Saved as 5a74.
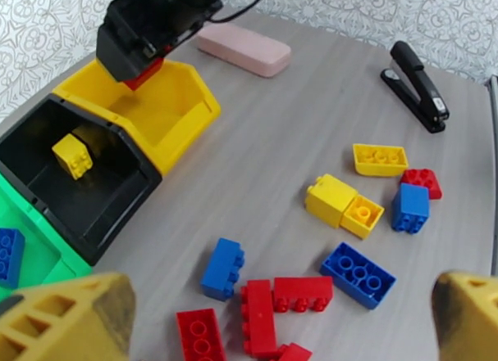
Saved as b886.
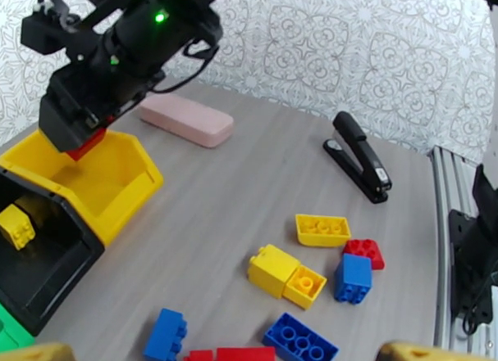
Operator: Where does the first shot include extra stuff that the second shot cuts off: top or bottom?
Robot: Bottom
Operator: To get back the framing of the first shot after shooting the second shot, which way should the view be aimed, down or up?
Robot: Down
